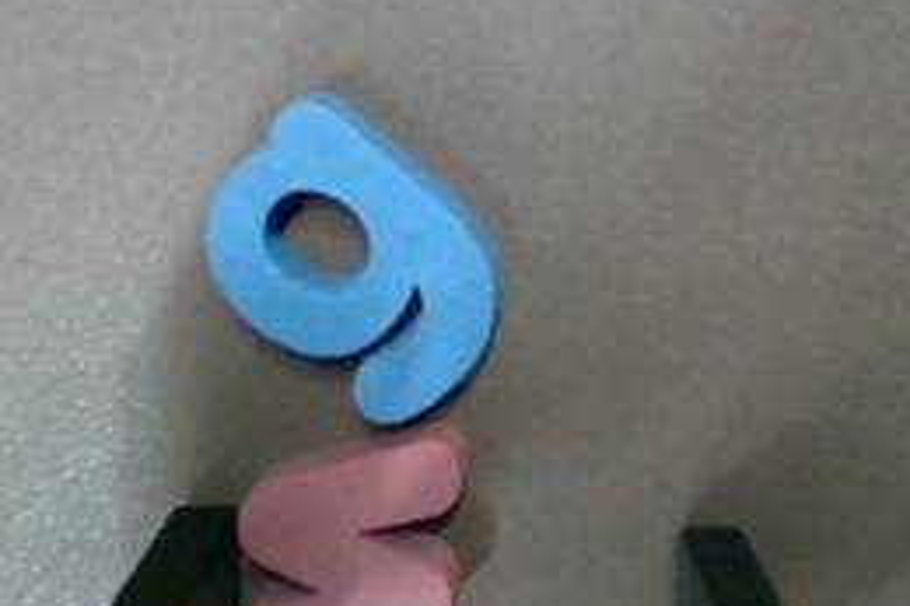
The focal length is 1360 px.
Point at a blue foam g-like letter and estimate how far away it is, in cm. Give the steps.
Pixel: (418, 306)
Opposite edges: (242, 163), (475, 365)
Size in pixels = √((475 - 242)² + (365 - 163)²) = 308 px
Actual size ≈ 3.3 cm
Depth = focal length · actual size / size in pixels = 1360 · 3.3 / 308 = 14.6 cm
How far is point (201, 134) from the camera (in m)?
0.151
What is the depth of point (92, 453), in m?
0.155
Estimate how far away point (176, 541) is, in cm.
14.7
